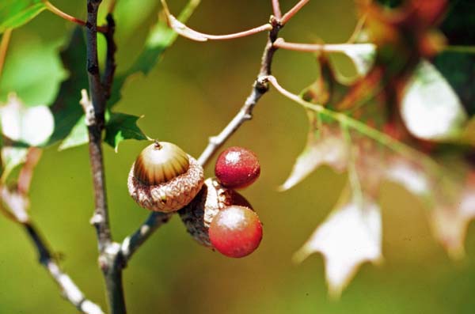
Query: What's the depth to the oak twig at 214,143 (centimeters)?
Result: 18.1
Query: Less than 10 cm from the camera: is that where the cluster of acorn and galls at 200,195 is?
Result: no
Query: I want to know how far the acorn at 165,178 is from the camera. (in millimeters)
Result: 169
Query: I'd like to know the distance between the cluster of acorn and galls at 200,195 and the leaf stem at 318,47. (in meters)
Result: 0.042
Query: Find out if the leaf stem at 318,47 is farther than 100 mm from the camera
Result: yes
